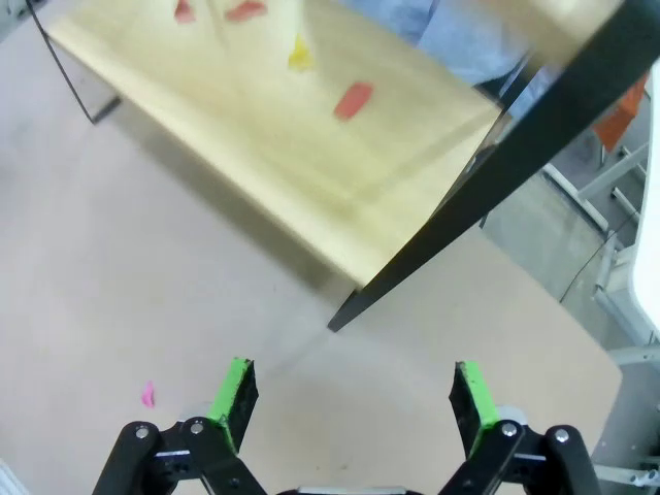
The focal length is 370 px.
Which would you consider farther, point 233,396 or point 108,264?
point 108,264

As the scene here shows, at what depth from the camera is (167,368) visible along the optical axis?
0.336 meters

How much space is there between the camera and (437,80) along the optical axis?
0.897 ft

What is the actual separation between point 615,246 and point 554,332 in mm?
1661

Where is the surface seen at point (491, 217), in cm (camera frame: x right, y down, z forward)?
(68.4, -16.0, 145.4)

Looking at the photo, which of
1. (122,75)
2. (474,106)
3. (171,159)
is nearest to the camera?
(122,75)

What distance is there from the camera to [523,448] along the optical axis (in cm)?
8.4

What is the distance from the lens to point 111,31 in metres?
0.249

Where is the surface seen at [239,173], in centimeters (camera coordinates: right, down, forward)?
(-5.6, -5.1, 22.7)

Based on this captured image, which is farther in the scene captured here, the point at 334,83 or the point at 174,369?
the point at 174,369

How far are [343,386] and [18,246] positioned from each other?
0.418m

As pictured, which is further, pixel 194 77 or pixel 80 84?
pixel 80 84

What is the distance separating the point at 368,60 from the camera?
0.884 feet

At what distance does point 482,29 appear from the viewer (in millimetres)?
372

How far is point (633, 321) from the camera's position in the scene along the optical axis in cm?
133.9

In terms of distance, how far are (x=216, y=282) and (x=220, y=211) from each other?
0.077 m

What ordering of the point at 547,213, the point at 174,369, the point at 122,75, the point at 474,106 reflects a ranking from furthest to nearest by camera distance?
the point at 547,213 > the point at 174,369 > the point at 474,106 > the point at 122,75

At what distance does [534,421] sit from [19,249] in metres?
0.655

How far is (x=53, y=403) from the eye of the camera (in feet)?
0.991

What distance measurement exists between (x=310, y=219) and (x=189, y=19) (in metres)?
0.216

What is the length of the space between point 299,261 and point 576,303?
1.562m

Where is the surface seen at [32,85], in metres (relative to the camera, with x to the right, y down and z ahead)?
(-0.461, -0.266, 0.402)

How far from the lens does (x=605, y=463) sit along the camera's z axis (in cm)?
115.4
